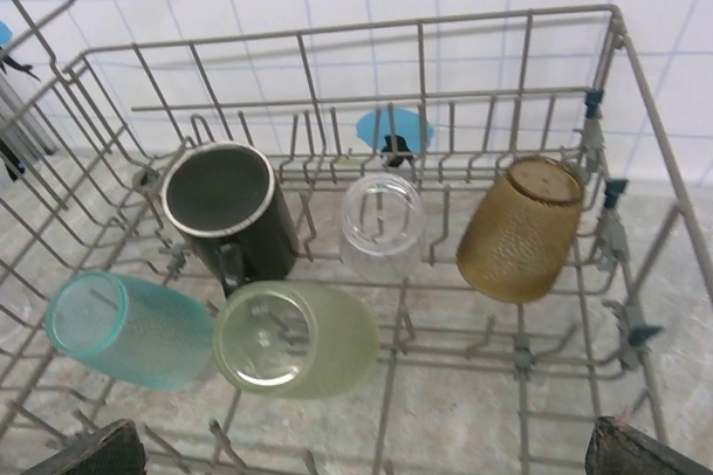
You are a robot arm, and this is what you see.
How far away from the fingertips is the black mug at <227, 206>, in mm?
Around 248 mm
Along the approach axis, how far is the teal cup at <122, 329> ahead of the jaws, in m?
Around 0.159 m
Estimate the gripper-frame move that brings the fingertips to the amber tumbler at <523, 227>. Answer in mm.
Right: 98 mm / down: 22 mm / forward: 194 mm
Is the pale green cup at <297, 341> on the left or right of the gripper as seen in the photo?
Left
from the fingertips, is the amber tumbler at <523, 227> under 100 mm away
No
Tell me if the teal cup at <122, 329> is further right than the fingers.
No
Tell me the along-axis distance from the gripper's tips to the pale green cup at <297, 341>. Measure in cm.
Around 12.3 cm
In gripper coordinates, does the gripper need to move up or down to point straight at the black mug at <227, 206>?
Down
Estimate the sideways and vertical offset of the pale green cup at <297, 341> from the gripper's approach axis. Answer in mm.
Left: 32 mm / down: 57 mm
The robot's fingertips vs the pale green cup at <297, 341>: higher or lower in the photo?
Lower
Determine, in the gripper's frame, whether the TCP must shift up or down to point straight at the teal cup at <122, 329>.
Down
